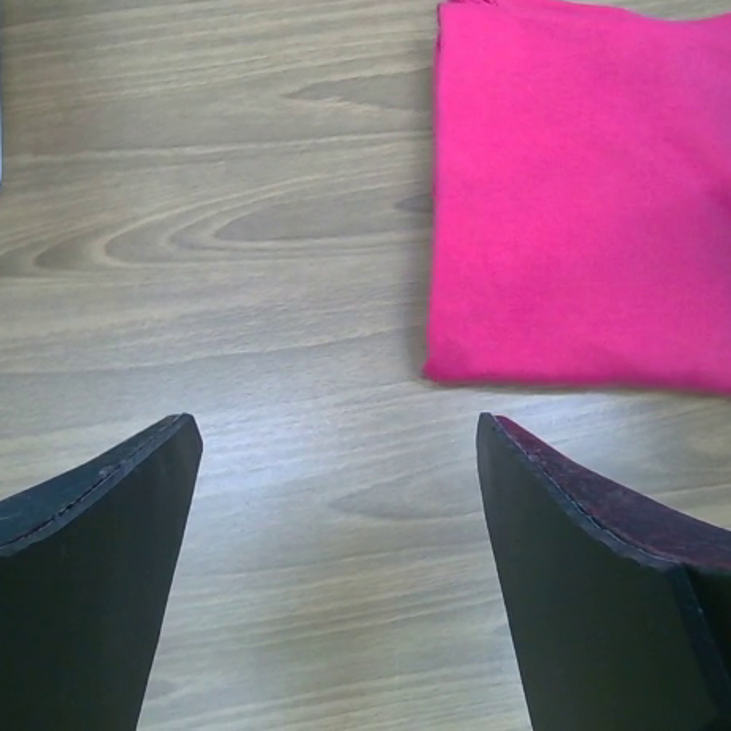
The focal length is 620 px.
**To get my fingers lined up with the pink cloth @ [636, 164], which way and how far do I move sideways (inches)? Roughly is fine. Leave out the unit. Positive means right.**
6

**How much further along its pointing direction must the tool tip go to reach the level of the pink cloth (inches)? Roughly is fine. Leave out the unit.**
8

